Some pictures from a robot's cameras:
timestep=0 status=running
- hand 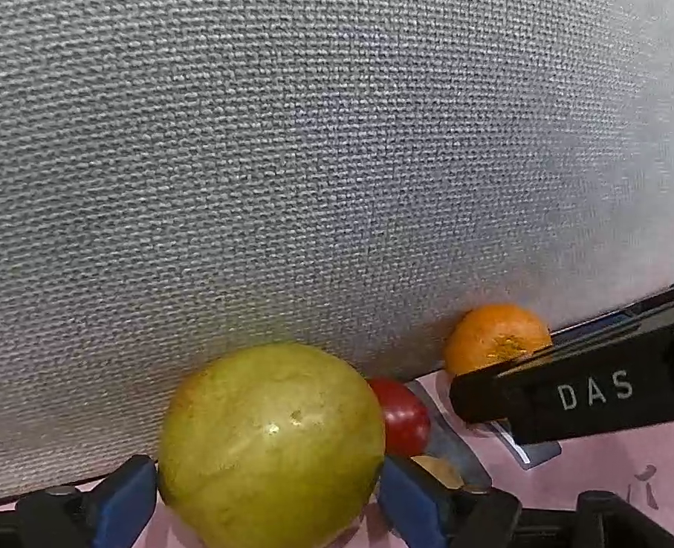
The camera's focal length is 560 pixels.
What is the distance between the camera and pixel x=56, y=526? 3.1 inches
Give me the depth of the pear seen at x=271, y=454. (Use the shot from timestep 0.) 5.4 inches
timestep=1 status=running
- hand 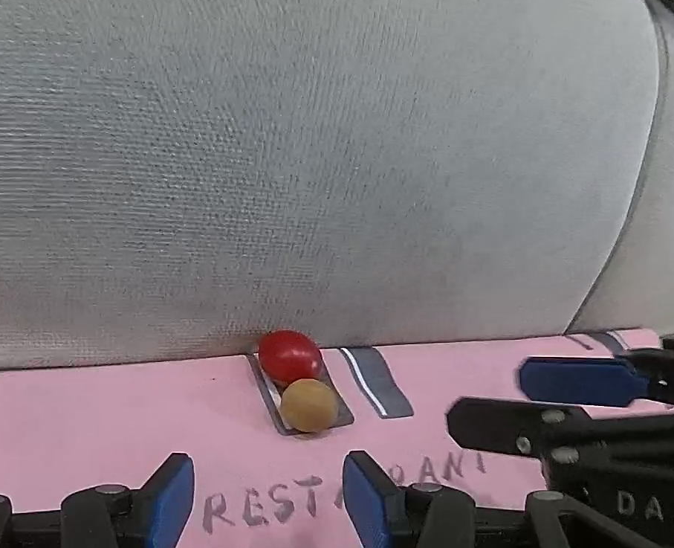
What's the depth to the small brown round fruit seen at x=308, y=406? 10.3 inches
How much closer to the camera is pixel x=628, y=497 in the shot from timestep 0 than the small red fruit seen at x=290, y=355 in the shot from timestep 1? 3.4 inches
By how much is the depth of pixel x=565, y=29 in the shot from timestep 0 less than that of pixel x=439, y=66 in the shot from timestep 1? 3.6 inches
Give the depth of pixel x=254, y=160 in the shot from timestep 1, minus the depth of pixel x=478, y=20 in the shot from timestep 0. 3.4 inches
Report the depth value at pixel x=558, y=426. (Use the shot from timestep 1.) 6.1 inches
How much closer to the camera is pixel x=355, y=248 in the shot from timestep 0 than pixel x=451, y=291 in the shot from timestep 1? 6.8 inches
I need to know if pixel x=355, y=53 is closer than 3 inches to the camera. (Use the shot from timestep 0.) No
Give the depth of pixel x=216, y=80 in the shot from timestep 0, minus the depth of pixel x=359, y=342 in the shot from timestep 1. -8.2 inches
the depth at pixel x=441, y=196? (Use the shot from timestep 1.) 12.0 inches
